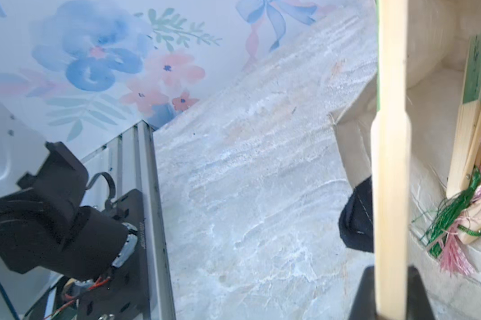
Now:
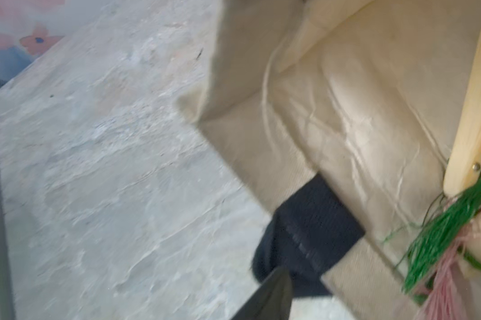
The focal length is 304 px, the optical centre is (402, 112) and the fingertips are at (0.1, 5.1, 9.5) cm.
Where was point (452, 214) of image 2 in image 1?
[456, 204]
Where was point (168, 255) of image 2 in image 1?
[269, 226]
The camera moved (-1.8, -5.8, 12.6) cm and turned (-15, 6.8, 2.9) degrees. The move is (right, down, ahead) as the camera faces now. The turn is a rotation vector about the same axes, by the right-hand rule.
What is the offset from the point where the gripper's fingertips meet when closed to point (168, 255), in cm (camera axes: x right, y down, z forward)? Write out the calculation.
Same point in image 1: (269, 226)
Lens distortion: small
Corrected for the turn = (269, 226) rotated by (15, -6.8, -2.9) degrees = (238, 153)
Disparity in y = 153 − 255 = -102 px
Pixels from centre = 153 − 112 = 41 px
Depth = (focal length × move down − pixels from centre × move ahead) / disparity = (304 × (-5.8) − 41 × 12.6) / (-102) = (-1763.2 − 516.6) / (-102) = -2279.8 / (-102) = 22.4 cm
Right of the camera ≈ -17.3 cm
Down from the camera ≈ 9.9 cm
From the fingertips = (right, down, depth) − fingertips = (-17.3, 9.9, 22.4) − (0.1, 5.1, 9.5) = (-17.4, 4.8, 12.9) cm
Would the fingertips close on that exact spot? no
